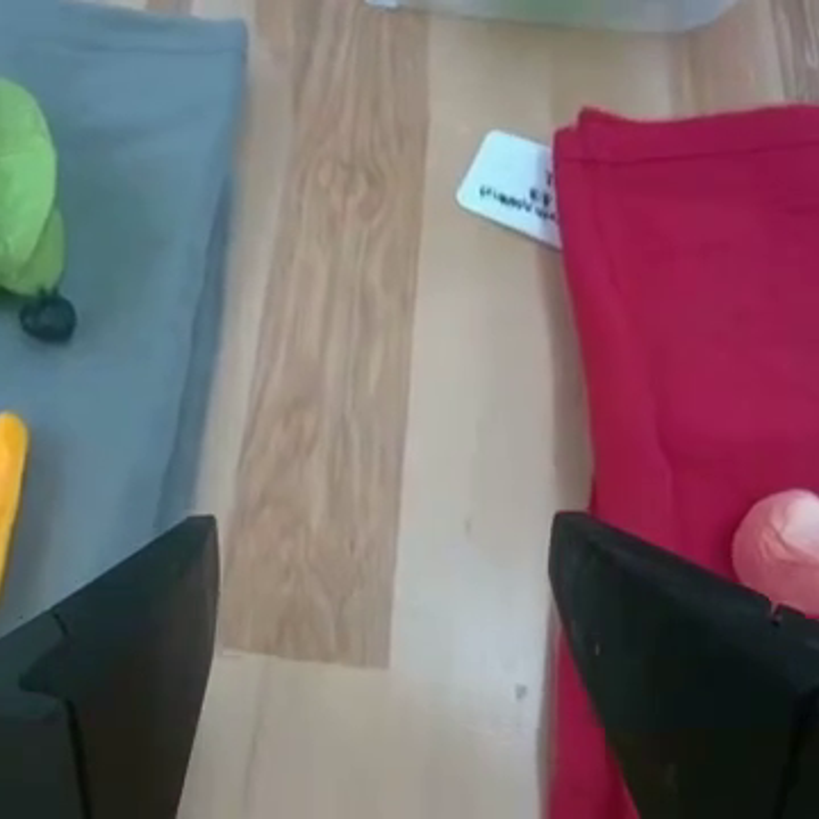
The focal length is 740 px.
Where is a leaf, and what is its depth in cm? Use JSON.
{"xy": [37, 276], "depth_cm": 20.5}
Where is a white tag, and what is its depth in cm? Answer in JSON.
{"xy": [508, 194], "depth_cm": 24.5}
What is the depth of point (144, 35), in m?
0.241
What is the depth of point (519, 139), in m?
0.254
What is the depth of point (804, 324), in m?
0.223
